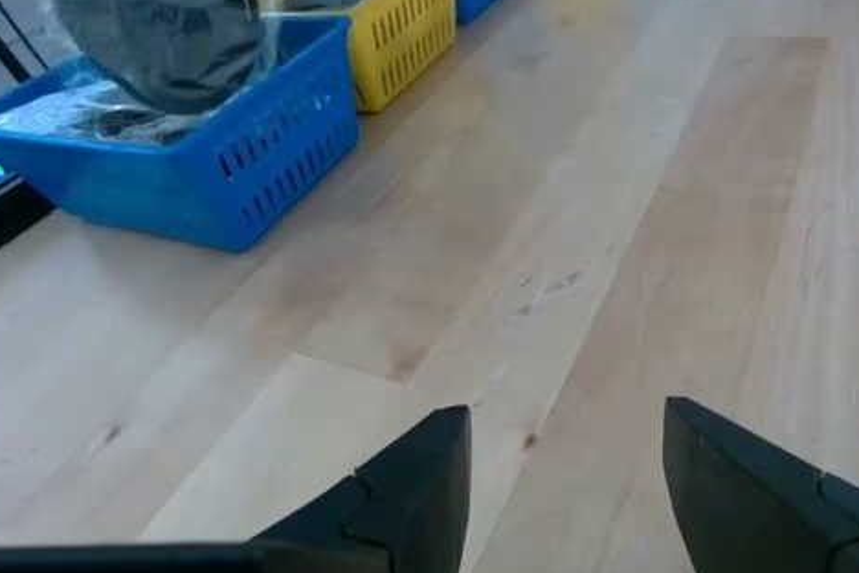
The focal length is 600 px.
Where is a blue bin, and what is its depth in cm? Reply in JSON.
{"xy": [202, 190], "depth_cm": 22.6}
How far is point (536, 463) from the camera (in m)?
0.158
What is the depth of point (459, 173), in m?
0.263
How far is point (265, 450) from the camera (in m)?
0.177
